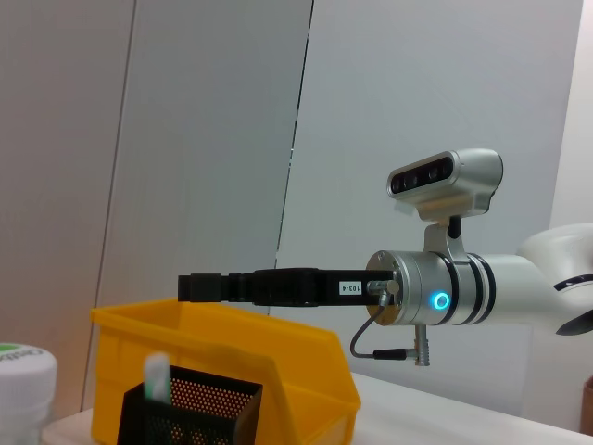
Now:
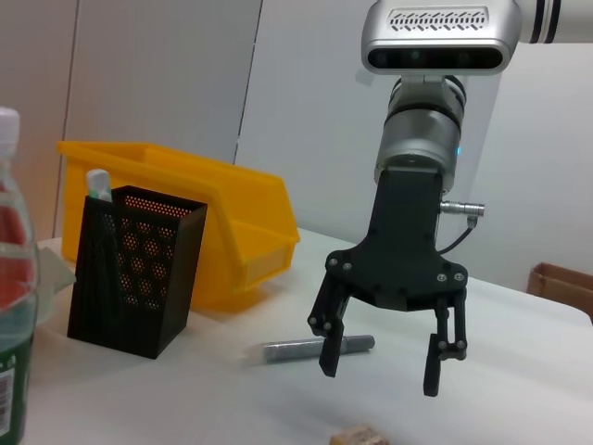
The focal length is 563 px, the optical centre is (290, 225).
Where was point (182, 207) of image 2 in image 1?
[235, 389]
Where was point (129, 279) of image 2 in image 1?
out of view
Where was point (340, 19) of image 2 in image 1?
[374, 152]
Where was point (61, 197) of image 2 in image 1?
[91, 365]
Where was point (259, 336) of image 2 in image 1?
out of view
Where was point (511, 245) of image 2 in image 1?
[559, 358]
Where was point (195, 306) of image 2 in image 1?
out of view
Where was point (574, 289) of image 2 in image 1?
out of view
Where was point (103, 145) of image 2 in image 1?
[139, 307]
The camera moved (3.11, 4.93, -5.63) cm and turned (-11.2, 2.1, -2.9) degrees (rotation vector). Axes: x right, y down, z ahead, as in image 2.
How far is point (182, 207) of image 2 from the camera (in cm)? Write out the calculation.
Match in image 1: (235, 389)
Lens distortion: small
With the camera's turn undone = (235, 389) rotated by (11.2, -2.1, 2.9) degrees = (211, 272)
Parallax in y = 272 - 207 = 65 px
Pixels from centre = 272 - 225 = 47 px
Depth = (focal length * move down - pixels from centre * move ahead) / parallax = (563 * 4.93 - 47 * (-5.63)) / 65 = (2775.59 - (-264.61)) / 65 = 3040.2 / 65 = 46.8 cm
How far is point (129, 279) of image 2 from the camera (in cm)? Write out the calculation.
Match in image 1: out of view, so can't triangulate
Estimated depth: about 41.7 cm
